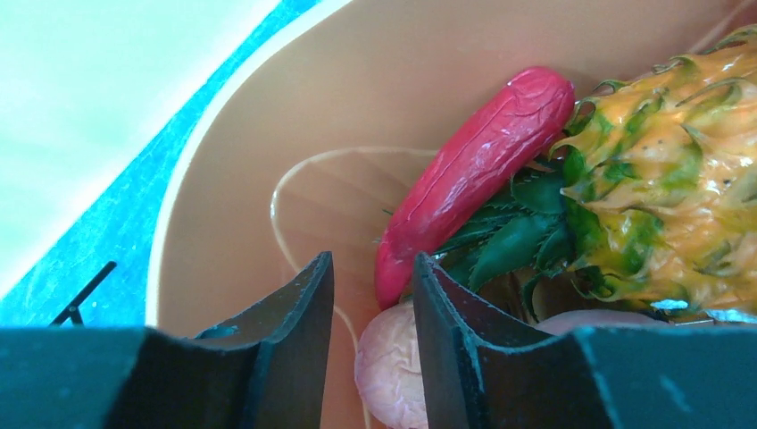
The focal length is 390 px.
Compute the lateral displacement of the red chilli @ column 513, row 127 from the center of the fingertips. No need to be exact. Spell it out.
Two inches to the right.
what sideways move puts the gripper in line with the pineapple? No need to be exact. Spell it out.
Three inches to the right.
